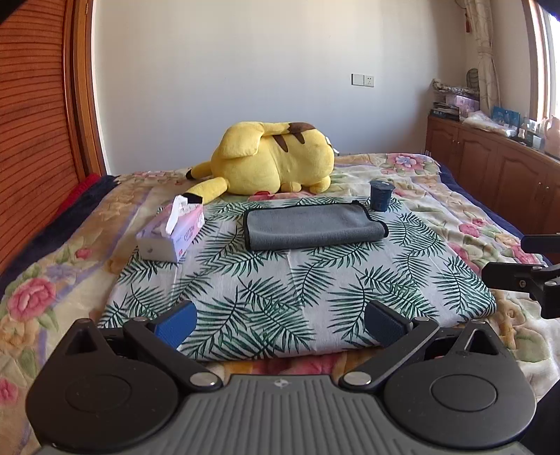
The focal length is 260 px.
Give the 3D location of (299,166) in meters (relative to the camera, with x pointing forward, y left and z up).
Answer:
(0.737, -0.049, 0.220)

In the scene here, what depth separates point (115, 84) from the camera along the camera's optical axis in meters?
1.249

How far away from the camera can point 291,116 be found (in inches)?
60.97

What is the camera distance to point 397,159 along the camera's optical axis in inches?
39.96

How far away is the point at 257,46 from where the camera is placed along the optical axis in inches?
50.14

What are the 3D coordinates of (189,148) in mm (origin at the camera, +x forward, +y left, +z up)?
(1592, 623, 626)

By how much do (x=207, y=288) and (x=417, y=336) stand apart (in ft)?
1.113

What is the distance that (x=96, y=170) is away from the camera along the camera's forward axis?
1407 mm

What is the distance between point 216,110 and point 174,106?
29.3cm

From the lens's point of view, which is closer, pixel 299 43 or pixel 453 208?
pixel 453 208

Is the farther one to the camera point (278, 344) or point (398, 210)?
point (398, 210)

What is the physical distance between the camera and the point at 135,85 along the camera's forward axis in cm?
129.0

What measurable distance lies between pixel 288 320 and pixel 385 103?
176.2cm

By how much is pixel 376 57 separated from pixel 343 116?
1.667 ft

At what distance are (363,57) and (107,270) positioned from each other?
1811mm

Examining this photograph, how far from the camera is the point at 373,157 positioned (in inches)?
40.26

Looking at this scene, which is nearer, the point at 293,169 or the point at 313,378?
the point at 313,378

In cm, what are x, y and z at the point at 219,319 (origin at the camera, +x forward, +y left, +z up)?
(33.5, 8.5, -10.5)

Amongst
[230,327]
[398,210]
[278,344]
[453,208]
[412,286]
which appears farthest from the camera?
[453,208]

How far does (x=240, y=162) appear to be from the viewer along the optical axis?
2.259 ft

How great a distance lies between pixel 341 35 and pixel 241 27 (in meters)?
0.640

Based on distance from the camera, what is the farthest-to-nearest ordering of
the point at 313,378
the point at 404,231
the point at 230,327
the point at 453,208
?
the point at 453,208
the point at 404,231
the point at 230,327
the point at 313,378

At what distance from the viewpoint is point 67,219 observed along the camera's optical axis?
53.6cm
